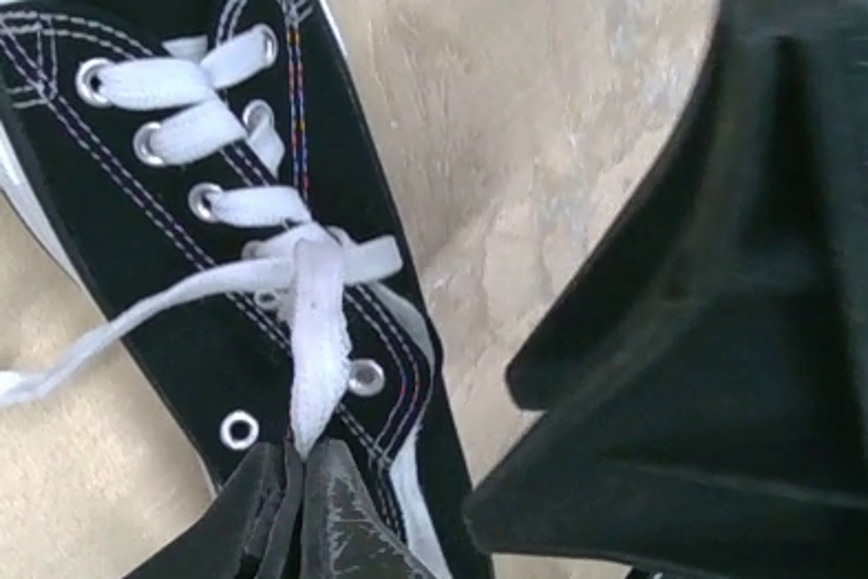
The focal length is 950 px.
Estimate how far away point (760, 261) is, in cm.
13.1
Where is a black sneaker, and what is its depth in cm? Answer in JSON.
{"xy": [135, 38], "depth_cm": 19.2}
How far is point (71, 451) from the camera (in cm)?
23.1
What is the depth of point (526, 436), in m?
0.177
